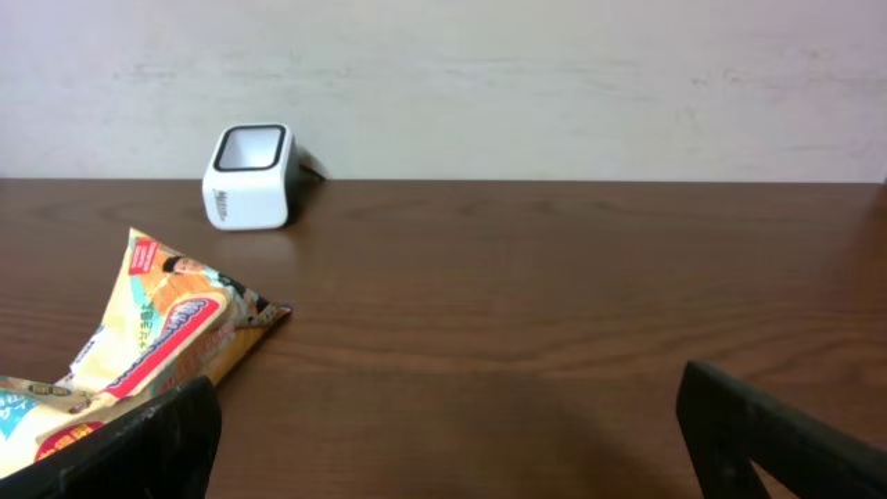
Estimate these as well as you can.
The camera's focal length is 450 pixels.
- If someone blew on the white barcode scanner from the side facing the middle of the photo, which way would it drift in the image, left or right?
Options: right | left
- left
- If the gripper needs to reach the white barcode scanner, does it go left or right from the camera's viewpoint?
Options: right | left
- left
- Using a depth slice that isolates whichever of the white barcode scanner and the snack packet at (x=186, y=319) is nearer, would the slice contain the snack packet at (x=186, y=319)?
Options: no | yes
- yes
